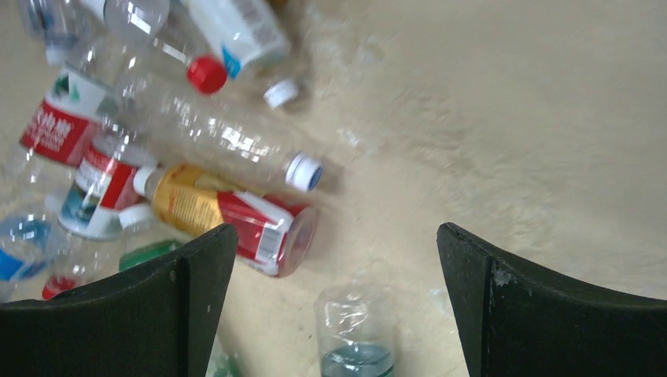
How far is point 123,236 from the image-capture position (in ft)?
1.228

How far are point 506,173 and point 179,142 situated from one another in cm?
29.9

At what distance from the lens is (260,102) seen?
1.137 ft

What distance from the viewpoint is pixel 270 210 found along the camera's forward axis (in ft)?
0.914

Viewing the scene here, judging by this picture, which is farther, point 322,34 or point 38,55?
point 38,55

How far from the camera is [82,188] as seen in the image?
1.079ft

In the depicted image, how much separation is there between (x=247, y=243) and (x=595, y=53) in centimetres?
32.2

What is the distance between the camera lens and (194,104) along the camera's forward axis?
313mm

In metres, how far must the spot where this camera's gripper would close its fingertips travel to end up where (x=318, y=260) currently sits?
0.193

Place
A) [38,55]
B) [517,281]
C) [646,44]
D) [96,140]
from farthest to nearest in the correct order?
1. [38,55]
2. [96,140]
3. [646,44]
4. [517,281]

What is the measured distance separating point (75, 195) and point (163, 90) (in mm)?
139

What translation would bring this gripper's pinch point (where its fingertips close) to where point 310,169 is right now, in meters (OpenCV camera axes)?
(-0.024, -0.036, 0.140)

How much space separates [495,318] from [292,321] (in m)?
0.282

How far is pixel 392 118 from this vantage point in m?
0.314

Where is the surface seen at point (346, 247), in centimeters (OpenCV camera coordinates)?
(0.6, 5.2, 32.8)

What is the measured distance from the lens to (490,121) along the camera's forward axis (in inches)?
11.51

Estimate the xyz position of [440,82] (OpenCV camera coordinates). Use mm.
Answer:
(89, -99, 302)

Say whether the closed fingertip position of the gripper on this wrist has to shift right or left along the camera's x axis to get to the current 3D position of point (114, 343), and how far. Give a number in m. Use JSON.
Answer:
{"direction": "left", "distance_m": 0.045}

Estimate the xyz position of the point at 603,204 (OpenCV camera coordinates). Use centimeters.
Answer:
(21.4, 0.9, 27.2)

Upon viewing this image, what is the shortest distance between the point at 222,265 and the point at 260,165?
209mm

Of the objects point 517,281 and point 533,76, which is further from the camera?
point 533,76

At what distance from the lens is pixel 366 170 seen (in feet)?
1.054

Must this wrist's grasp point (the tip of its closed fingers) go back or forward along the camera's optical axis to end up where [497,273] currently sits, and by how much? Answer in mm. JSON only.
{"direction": "back", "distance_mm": 56}

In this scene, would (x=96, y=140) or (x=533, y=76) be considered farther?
(x=96, y=140)

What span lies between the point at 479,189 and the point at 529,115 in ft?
0.243

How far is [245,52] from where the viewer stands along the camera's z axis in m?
0.285

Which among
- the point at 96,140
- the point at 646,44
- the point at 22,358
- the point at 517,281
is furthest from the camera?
the point at 96,140
